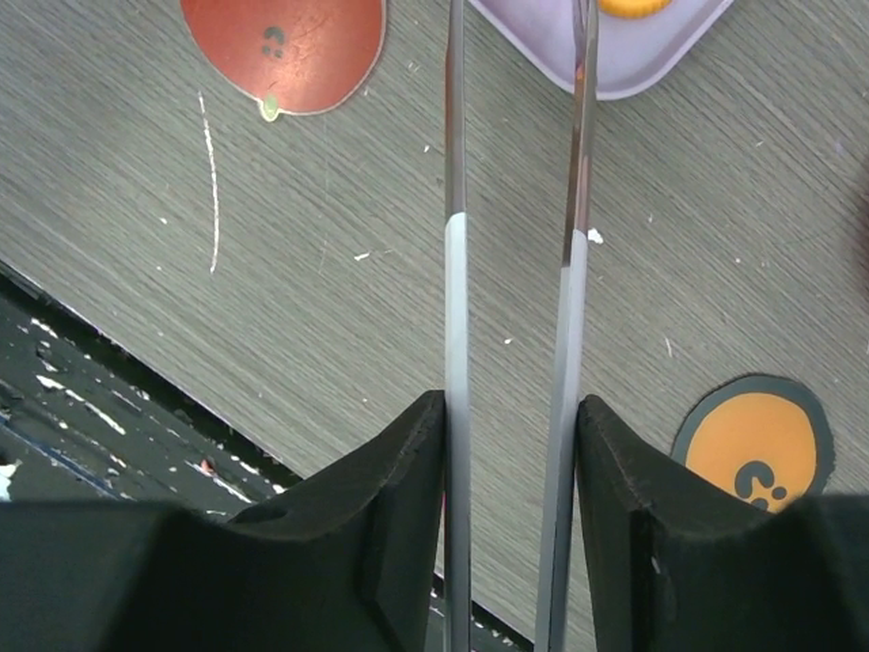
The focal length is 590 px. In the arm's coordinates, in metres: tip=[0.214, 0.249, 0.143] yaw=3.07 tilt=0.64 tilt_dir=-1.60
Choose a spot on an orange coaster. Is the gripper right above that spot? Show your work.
Orange coaster: pixel (754, 438)
Going straight down, the gripper lands at: (521, 307)
Error right in the picture ≈ 0.116 m
Error up in the picture ≈ -0.066 m
Picture right, in the arm's axes = (cos(yaw), sin(yaw)) = (cos(3.07), sin(3.07)) = (-0.997, 0.072)
Picture up, in the arm's axes = (-sin(yaw), cos(yaw)) = (-0.072, -0.997)
Move = error right × picture right + error up × picture up = 0.116 × (-0.997, 0.072) + (-0.066) × (-0.072, -0.997) = (-0.111, 0.074) m
Target = tip + move = (0.214, 0.249) + (-0.111, 0.074) = (0.103, 0.323) m
Length of the move = √((-0.111)² + 0.074²) = 0.133 m
Lined up (within 0.02 m)? 0.133 ≥ 0.02, so no
